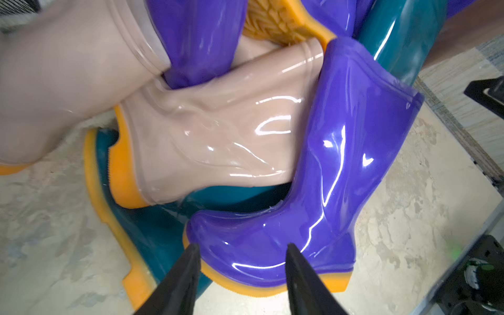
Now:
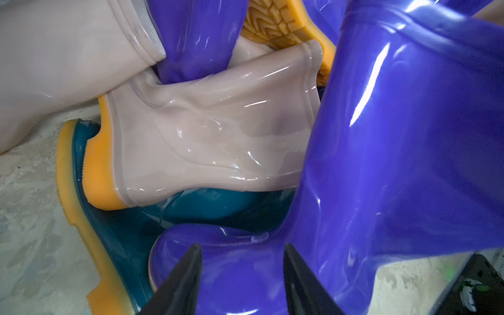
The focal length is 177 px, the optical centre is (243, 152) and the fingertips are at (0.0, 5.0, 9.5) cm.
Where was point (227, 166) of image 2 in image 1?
[235, 165]
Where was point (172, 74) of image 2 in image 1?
[179, 79]
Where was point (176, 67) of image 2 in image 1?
[181, 72]
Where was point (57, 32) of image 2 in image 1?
[72, 54]
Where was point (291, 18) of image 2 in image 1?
[290, 18]
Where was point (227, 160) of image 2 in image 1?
[235, 160]
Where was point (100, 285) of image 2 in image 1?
[131, 271]
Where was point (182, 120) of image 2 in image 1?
[192, 125]
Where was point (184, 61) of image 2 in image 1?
[188, 67]
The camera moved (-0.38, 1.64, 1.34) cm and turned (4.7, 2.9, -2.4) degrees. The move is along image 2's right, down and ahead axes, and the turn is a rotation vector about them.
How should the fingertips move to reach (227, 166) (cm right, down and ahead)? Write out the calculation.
In image 1: (235, 165)
Lens distortion: small
Corrected for the turn = (235, 165) rotated by (-4.7, -2.9, 2.4) degrees = (225, 179)
Shift in y = 179 - 166 = 13 px
Pixels from centre = 179 - 152 = 27 px
Depth = (focal length * move down - pixels from centre * move ahead) / shift = (177 * 1.64 - 27 * 1.34) / 13 = (290.28 - 36.18) / 13 = 254.1 / 13 = 19.5 cm
Right of the camera = (x - centre x) * depth / focal length = (227 - 243) * 19.5 / 177 = -1.8 cm
Down from the camera = (y - centre y) * depth / focal length = (166 - 152) * 19.5 / 177 = 1.5 cm
From the fingertips = (right, down, depth) - fingertips = (-1.8, 1.5, 19.5) - (0.0, 5.0, 9.5) = (-1.8, -3.5, 10.0) cm
Between the fingers? no
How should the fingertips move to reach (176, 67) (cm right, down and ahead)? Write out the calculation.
In image 1: (181, 72)
Lens distortion: small
Corrected for the turn = (181, 72) rotated by (-4.7, -2.9, 2.4) degrees = (176, 85)
Shift in y = 85 - 67 = 18 px
Pixels from centre = 85 - 152 = -67 px
Depth = (focal length * move down - pixels from centre * move ahead) / shift = (177 * 1.64 - (-67) * 1.34) / 18 = (290.28 - (-89.78)) / 18 = 380.06 / 18 = 21.1 cm
Right of the camera ≈ -8.0 cm
Down from the camera ≈ -9.6 cm
From the fingertips = (right, down, depth) - fingertips = (-8.0, -9.6, 21.1) - (0.0, 5.0, 9.5) = (-8.0, -14.6, 11.6) cm
Between the fingers? no
